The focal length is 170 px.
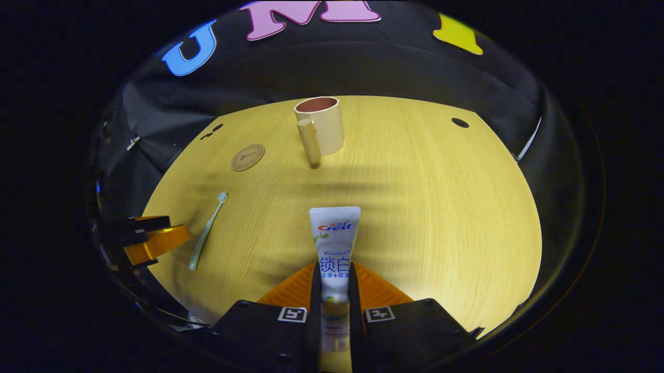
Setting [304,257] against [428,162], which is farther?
[428,162]

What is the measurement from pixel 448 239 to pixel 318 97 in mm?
340

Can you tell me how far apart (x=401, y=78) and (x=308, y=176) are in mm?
439

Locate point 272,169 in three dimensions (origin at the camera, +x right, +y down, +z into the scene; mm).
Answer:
(-116, -47, 304)

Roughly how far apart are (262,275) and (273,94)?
2.063 ft

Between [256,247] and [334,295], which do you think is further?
[256,247]

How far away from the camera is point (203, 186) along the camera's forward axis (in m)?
0.31

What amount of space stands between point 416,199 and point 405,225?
5.1 cm

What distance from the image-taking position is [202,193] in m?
0.30

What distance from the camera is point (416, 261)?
17.3 centimetres

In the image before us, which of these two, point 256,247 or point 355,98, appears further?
point 355,98

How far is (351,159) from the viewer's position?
11.45 inches

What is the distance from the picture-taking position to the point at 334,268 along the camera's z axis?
0.411 feet

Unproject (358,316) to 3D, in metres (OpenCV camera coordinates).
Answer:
(0.014, 0.075, 0.064)

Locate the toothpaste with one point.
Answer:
(334, 248)

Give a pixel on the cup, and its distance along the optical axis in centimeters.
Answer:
(321,124), 24.8 centimeters

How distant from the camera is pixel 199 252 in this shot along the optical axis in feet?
0.69

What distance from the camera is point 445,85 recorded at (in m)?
0.32

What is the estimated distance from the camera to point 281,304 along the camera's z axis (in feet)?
0.24
